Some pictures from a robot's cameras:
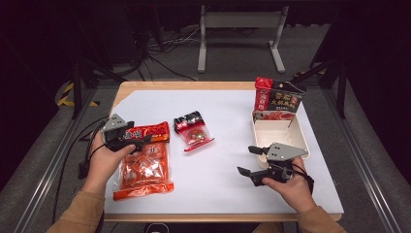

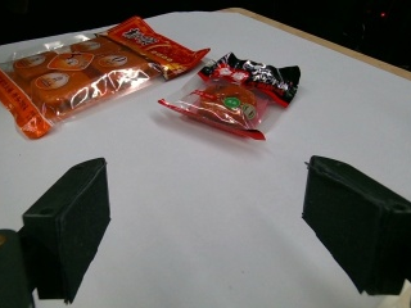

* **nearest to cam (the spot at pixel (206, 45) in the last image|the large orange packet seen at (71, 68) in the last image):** The large orange packet seen at (71, 68) in the last image
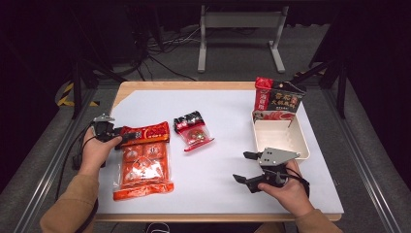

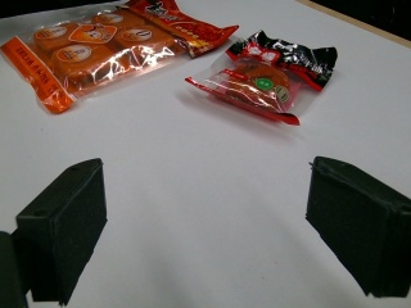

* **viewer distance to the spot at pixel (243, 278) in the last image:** 16.6 centimetres
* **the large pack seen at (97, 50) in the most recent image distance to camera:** 29.9 centimetres
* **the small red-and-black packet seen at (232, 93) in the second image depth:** 30.1 centimetres
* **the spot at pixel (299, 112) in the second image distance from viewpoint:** 31.8 centimetres
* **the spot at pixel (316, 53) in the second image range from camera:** 43.8 centimetres
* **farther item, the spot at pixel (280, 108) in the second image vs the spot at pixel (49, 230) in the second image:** The spot at pixel (280, 108) in the second image
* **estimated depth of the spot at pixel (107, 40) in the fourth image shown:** 31.6 centimetres
